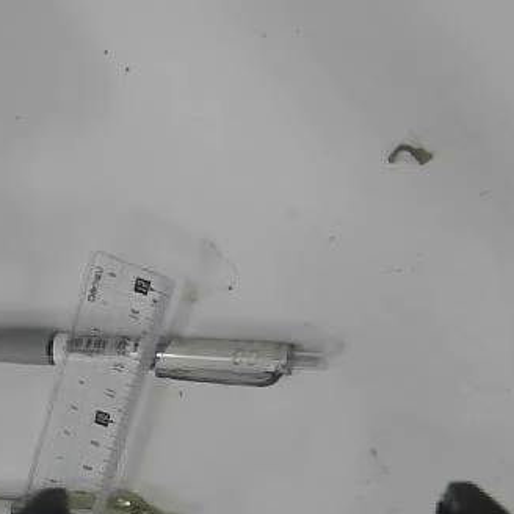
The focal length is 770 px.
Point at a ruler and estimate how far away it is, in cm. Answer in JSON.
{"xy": [126, 298], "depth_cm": 26.8}
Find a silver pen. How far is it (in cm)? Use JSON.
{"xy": [213, 361], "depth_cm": 26.0}
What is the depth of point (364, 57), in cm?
23.7
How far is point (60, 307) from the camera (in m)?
0.27
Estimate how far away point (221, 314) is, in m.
0.26
